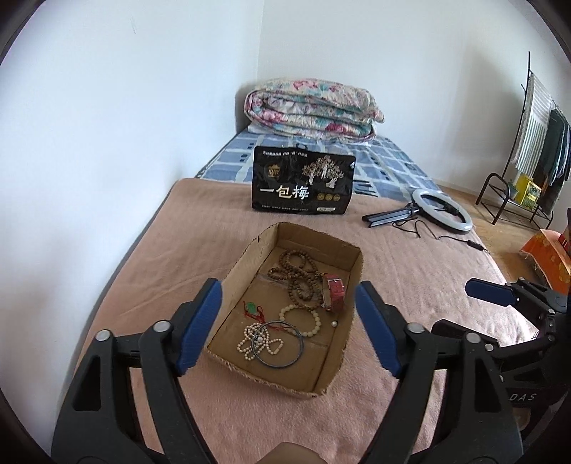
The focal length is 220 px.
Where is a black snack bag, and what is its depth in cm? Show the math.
Position in the image: (303, 183)
Endpoints: (252, 177), (353, 183)
Size in the image = sqrt((353 - 252)**2 + (183 - 177)**2) = 101 px
Real size ~ 23.5 cm
Distance = focal length * real size / size in the image = 220 * 23.5 / 101 = 51.2 cm
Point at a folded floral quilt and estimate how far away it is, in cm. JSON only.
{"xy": [310, 106], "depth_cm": 100.9}
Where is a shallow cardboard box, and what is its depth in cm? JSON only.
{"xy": [331, 360], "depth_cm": 23.6}
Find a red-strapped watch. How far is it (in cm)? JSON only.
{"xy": [333, 292], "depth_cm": 28.9}
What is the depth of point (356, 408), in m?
0.203
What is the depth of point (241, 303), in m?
0.321
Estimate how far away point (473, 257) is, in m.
0.451
